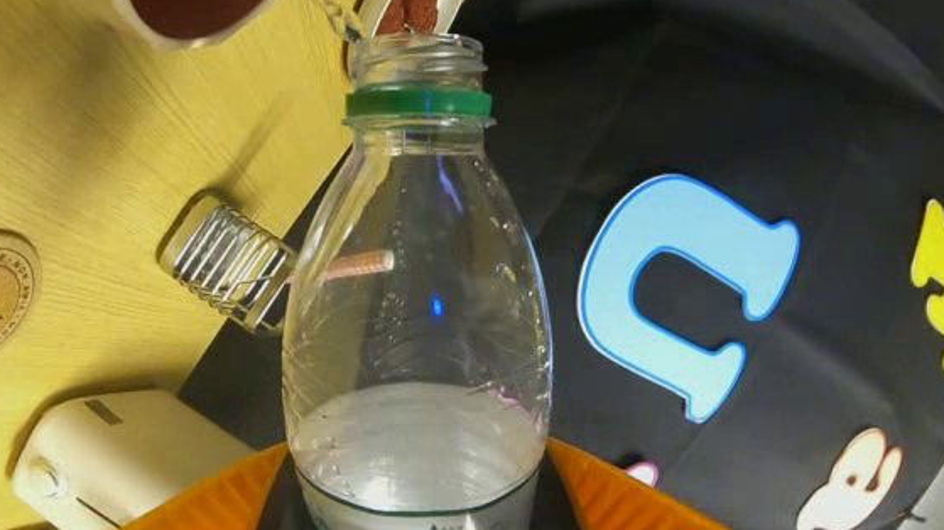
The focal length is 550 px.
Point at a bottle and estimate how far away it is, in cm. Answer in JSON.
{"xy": [419, 318], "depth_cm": 9.9}
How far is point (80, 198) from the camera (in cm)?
29.9
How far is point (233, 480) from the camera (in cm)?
10.9
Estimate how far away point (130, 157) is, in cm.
32.7
